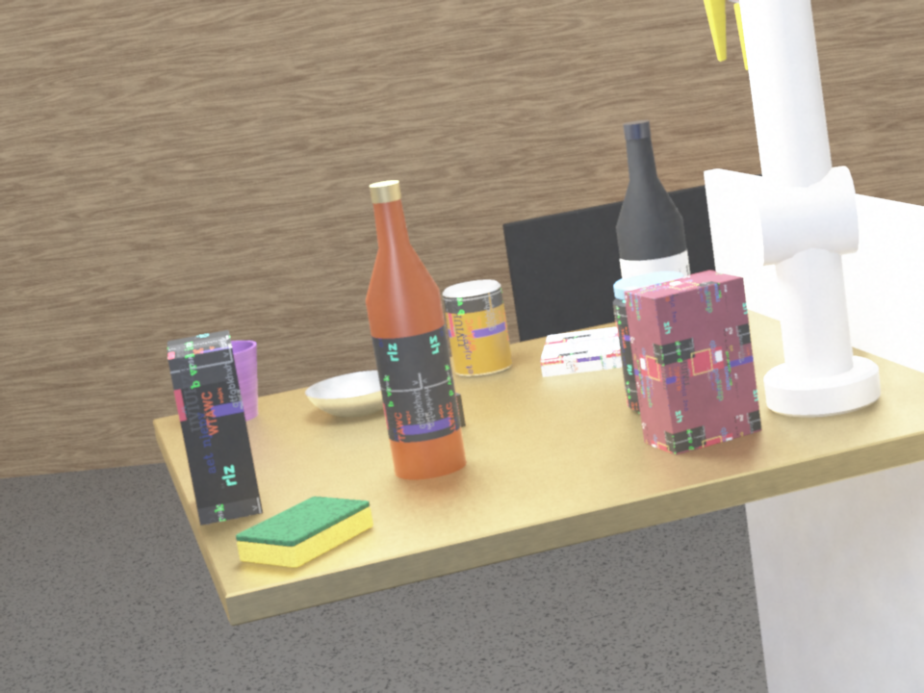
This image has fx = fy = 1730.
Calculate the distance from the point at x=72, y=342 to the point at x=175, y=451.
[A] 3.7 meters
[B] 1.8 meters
[A] 3.7 meters
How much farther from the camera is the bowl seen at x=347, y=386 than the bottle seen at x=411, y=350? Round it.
0.4 meters
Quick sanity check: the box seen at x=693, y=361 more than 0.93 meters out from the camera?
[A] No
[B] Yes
[B] Yes
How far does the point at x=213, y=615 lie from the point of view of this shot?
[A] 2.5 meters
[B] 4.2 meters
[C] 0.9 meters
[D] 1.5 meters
[B] 4.2 meters
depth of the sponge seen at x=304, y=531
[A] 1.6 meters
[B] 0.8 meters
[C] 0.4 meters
[A] 1.6 meters
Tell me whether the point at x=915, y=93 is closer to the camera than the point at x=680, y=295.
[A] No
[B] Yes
[A] No
